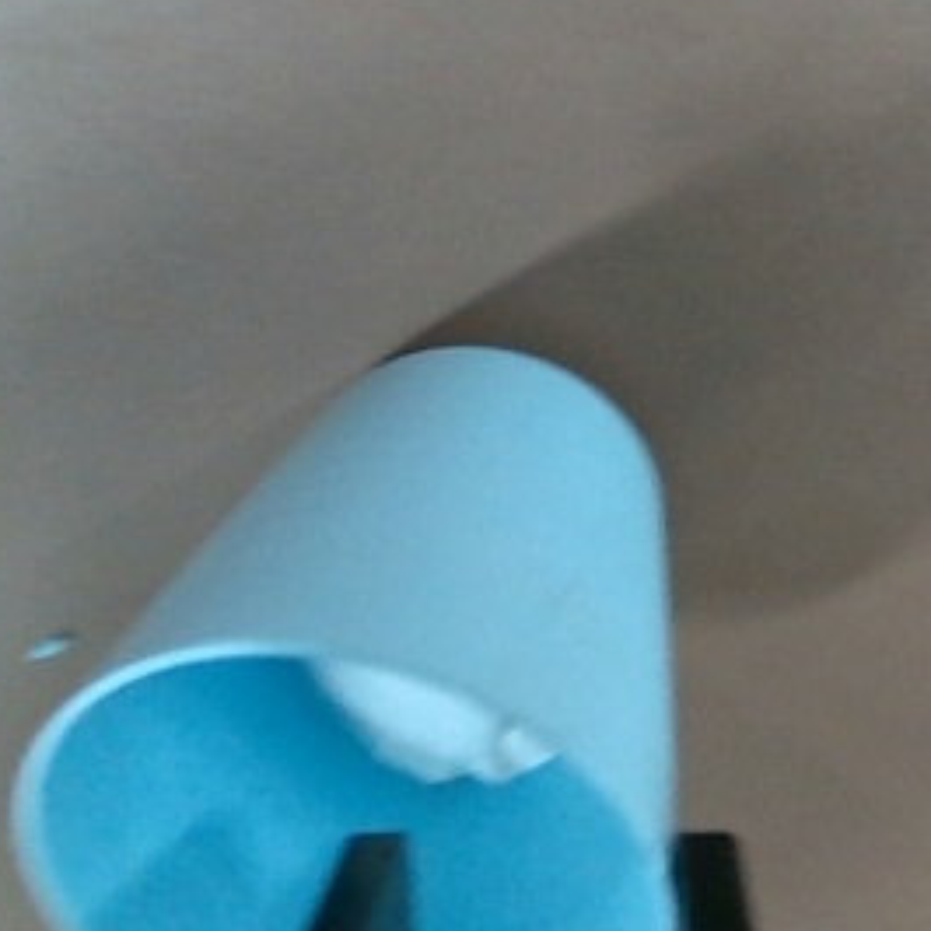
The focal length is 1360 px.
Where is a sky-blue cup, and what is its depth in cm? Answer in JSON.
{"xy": [418, 642], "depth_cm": 13.8}
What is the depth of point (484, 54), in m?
0.189
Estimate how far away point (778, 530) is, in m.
0.230
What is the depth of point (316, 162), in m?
0.197
